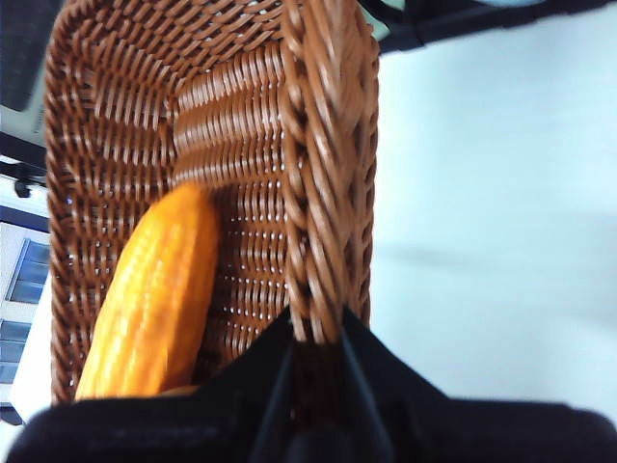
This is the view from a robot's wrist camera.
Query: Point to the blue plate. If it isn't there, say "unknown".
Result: unknown
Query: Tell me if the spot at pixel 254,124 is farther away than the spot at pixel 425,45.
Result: no
